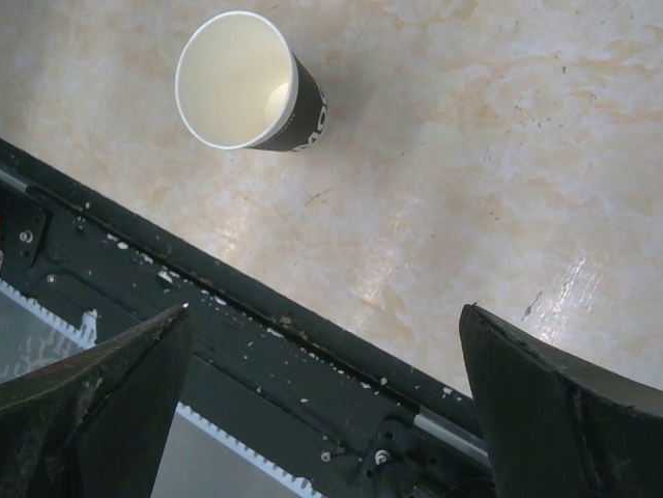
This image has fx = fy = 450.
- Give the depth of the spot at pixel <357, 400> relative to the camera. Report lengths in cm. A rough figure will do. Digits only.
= 39
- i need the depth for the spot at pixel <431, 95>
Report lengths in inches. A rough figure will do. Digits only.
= 14
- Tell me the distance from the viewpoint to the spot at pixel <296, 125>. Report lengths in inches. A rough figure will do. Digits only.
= 12
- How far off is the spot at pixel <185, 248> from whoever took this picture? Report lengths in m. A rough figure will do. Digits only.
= 0.45
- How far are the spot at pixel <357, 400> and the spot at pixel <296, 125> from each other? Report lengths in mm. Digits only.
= 237
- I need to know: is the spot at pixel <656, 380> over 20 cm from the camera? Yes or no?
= yes
